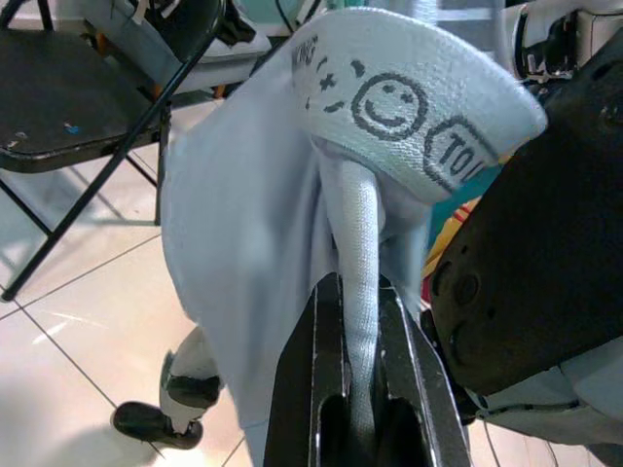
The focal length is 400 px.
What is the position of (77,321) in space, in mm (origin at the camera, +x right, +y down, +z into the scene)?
(-551, 202, 901)

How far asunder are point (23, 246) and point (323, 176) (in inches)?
42.85

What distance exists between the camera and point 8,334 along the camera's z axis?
82.1 cm

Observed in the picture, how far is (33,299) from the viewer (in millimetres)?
880

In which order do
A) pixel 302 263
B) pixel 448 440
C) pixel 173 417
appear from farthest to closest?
pixel 173 417
pixel 302 263
pixel 448 440

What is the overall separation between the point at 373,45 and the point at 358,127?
1.7 cm

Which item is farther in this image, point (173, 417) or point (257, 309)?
point (173, 417)

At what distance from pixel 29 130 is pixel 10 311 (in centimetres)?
40.3

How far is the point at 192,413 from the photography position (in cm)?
66.3

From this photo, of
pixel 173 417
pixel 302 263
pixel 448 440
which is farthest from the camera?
pixel 173 417

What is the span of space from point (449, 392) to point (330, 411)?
0.02 meters

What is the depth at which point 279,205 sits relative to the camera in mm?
127

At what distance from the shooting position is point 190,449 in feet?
2.83

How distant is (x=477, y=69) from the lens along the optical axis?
0.08 m

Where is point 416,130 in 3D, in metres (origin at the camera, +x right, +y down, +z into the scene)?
(0.021, -0.021, 0.081)

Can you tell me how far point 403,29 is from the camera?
80 mm

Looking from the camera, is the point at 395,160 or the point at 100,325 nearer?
the point at 395,160

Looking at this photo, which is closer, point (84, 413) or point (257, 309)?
point (257, 309)

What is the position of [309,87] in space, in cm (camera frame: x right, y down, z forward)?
(-0.2, -3.4, 9.0)

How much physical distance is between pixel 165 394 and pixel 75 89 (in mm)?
673

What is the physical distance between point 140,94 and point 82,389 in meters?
0.68

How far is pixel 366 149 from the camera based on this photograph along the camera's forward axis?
0.08 m

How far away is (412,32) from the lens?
8.0cm
